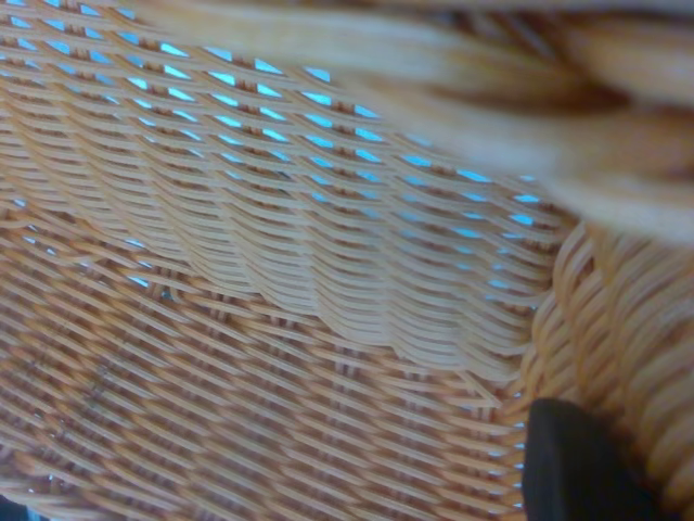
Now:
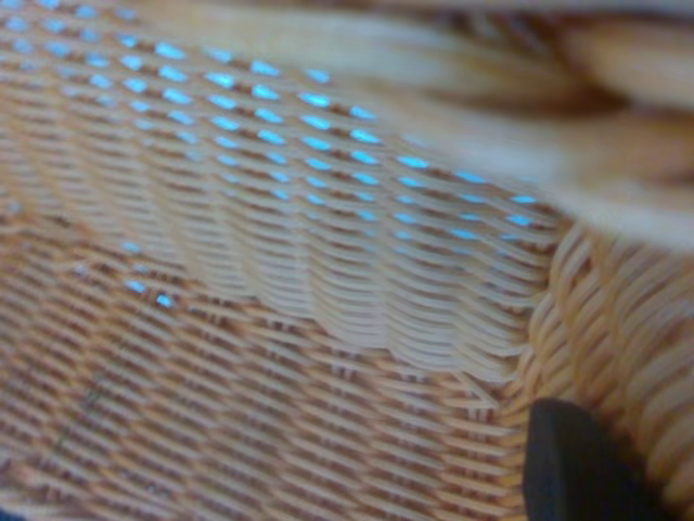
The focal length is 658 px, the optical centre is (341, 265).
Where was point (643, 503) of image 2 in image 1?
on the gripper
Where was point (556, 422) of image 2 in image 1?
on the gripper
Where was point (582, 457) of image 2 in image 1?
on the gripper
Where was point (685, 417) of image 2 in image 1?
on the gripper
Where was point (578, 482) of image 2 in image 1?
on the gripper
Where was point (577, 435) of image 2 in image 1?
on the gripper
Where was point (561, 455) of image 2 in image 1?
on the gripper
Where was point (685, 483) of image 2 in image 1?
on the gripper
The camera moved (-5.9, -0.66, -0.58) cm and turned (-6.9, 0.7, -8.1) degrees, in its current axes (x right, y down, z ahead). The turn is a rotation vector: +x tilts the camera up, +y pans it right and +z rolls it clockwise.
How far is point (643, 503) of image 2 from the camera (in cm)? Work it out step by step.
Match in image 1: it moves with the camera, so can't triangulate
Depth by eye ≈ 8.8 cm
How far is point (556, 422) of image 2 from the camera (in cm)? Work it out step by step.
Match in image 1: it moves with the camera, so can't triangulate
Depth by eye ≈ 11.1 cm
